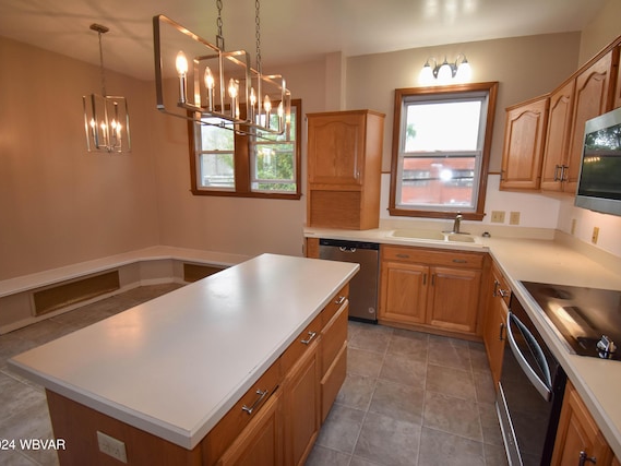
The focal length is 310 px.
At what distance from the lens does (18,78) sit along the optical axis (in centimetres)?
327

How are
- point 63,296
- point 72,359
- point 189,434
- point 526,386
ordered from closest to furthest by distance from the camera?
point 189,434, point 72,359, point 526,386, point 63,296

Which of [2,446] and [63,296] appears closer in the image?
[2,446]

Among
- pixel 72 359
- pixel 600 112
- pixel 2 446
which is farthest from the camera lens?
pixel 2 446

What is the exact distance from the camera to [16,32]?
3066mm

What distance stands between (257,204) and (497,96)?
9.68 feet

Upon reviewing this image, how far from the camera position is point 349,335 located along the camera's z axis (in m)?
2.97

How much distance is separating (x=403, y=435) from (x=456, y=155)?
8.52ft

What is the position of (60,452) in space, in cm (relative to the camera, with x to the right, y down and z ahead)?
(-79, 70, 103)

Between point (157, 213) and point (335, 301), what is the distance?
402 centimetres

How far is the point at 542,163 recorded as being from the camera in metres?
2.28

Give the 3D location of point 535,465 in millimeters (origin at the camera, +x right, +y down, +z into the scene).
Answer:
(873, 901, 1167)

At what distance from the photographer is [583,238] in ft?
7.60

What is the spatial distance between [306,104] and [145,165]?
101 inches

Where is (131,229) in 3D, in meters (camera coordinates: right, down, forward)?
(-2.51, -0.05, 4.52)

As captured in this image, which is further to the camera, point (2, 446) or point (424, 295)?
point (424, 295)

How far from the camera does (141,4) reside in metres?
2.52

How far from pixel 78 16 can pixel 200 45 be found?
39.6 inches

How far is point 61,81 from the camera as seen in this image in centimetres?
359

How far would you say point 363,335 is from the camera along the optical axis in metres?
2.96

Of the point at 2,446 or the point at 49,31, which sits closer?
the point at 2,446

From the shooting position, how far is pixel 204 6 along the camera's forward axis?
2.49m

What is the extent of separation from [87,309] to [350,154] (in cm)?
338
